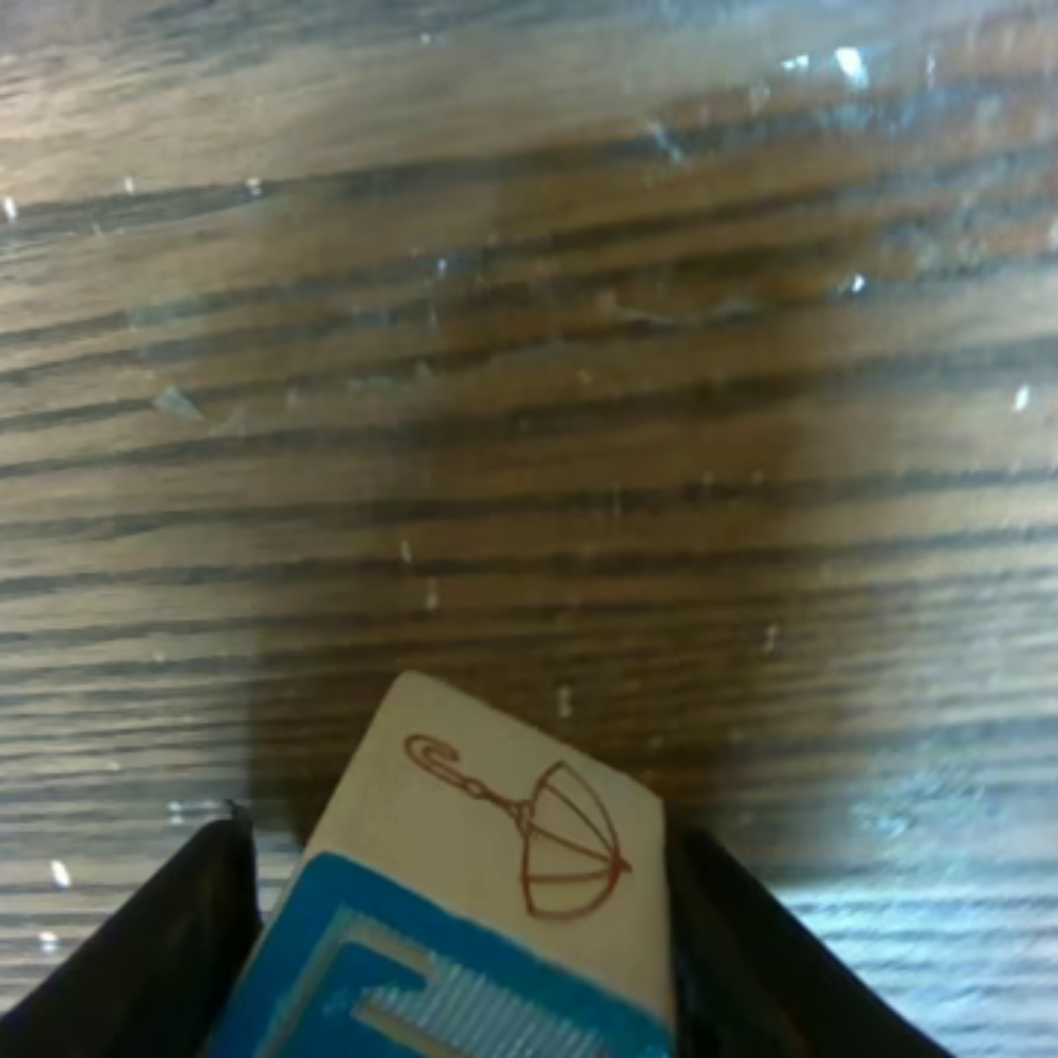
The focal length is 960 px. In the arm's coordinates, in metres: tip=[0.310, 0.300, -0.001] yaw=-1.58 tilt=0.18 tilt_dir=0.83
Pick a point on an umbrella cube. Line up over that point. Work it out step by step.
Umbrella cube: pixel (506, 809)
Going straight down, the gripper lands at: (479, 875)
Gap right in the picture ≈ 0.003 m
Gap up in the picture ≈ 0.012 m
Picture right, in the arm's axes = (cos(yaw), sin(yaw)) = (cos(-1.58), sin(-1.58)) = (-0.009, -1.000)
Picture up, in the arm's axes = (-sin(yaw), cos(yaw)) = (1.000, -0.009)
Move = gap right · picture right + gap up · picture up = 0.003 · (-0.009, -1.000) + 0.012 · (1.000, -0.009) = (0.012, -0.003) m
Target = tip + move = (0.310, 0.300) + (0.012, -0.003) = (0.322, 0.297) m
Distance to move = √(0.012² + (-0.003)²) = 0.012 m
Lined up to begin with (within 0.02 m)? 0.012 < 0.02, so yes
